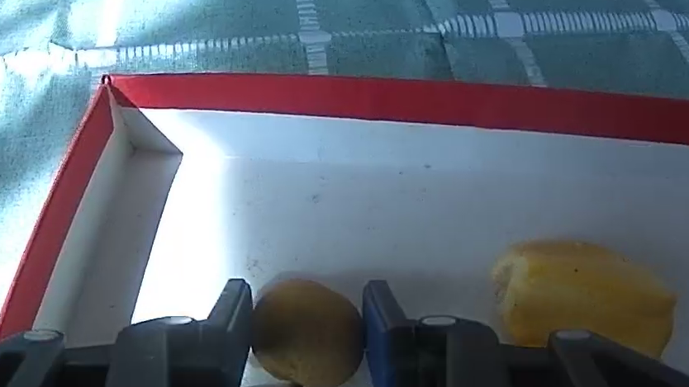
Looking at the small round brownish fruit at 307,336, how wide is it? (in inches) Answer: Probably around 1.1 inches.
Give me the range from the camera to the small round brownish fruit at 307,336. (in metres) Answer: 0.139 metres.
